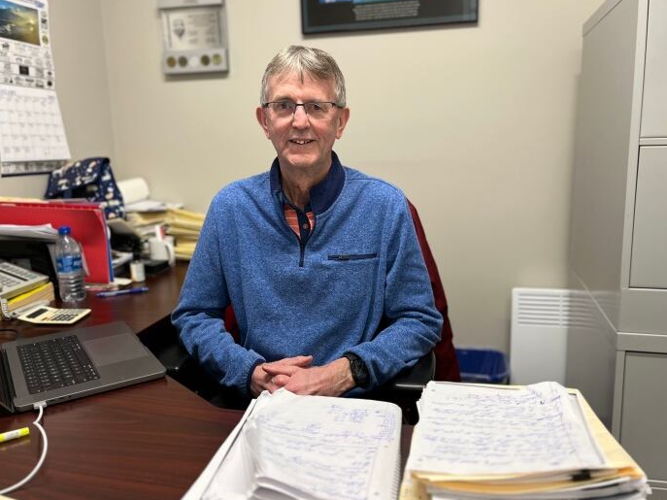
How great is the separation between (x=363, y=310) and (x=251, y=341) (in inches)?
12.0

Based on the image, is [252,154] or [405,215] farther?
[252,154]

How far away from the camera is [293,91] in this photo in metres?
1.27

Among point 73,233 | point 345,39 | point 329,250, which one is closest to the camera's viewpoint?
point 329,250

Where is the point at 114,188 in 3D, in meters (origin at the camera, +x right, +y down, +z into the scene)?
(-0.86, -0.24, 2.04)

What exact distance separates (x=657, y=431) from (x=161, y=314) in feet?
4.85

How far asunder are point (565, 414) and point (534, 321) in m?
1.44

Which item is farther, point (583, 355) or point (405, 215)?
point (583, 355)

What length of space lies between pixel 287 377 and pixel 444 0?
1.57 m

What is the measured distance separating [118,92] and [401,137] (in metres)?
1.31

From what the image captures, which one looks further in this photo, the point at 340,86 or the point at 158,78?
the point at 158,78

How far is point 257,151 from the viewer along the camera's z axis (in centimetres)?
228

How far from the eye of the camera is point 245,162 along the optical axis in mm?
2299

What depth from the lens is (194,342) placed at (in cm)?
129

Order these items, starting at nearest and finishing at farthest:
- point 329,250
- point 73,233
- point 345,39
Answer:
point 329,250
point 73,233
point 345,39

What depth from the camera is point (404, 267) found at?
1.32 meters

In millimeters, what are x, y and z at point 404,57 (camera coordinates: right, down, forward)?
(285, -773, 2049)

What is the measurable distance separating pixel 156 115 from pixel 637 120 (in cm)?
191

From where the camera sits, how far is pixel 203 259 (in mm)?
1361

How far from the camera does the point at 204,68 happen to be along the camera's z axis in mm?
2219

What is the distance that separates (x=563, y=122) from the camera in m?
1.97

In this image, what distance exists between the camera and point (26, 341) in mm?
1264

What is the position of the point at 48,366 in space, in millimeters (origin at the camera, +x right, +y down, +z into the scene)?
(-620, 253, 1132)
